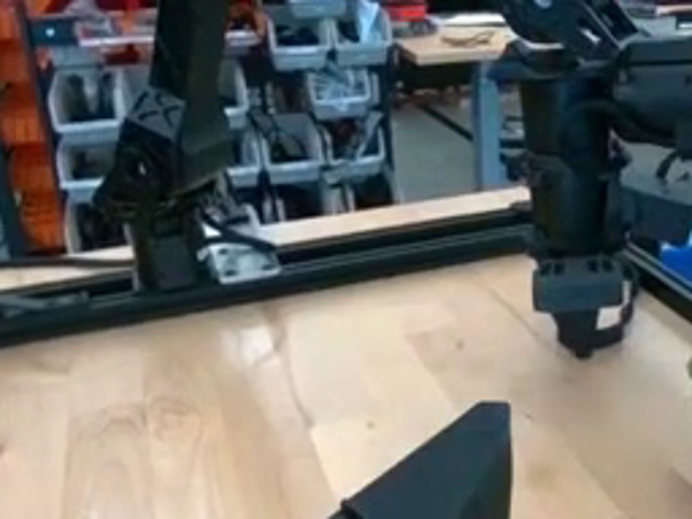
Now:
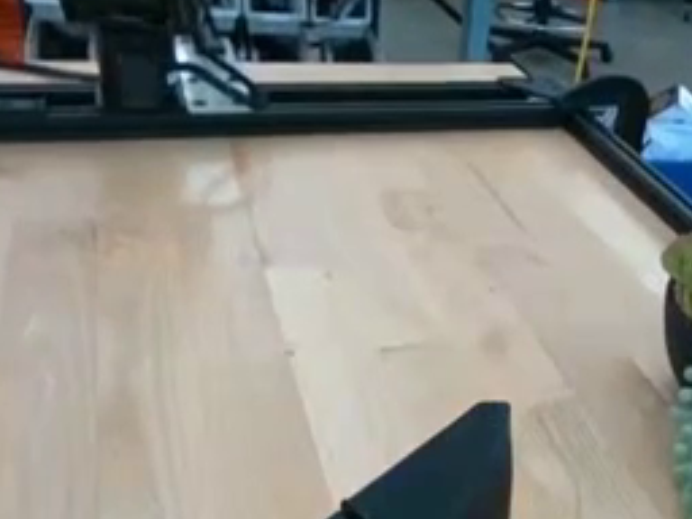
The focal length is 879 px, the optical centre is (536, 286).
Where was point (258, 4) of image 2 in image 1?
[277, 156]
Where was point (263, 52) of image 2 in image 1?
[287, 203]
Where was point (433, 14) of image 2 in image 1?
[445, 136]
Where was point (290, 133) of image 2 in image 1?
[319, 288]
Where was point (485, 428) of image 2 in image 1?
on the gripper
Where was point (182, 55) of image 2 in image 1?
[210, 231]
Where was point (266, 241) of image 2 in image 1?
[306, 400]
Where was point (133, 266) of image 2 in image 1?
[184, 444]
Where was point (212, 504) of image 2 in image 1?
out of view
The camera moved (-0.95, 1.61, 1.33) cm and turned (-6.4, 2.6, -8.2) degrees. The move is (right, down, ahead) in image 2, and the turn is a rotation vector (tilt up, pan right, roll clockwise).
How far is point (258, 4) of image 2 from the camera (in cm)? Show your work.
Same point in image 1: (277, 156)
Lens distortion: small
Corrected for the turn = (277, 156) rotated by (6.4, -2.6, 8.2) degrees = (255, 11)
Disparity in y = 11 - 4 = 7 px, too small to triangulate
Depth ~ 217.6 cm
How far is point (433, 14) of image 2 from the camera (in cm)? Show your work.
Same point in image 1: (445, 136)
Lens distortion: small
Corrected for the turn = (445, 136) rotated by (6.4, -2.6, 8.2) degrees = (432, 17)
Disparity in y = 17 - 14 = 3 px, too small to triangulate
Depth ~ 362.9 cm
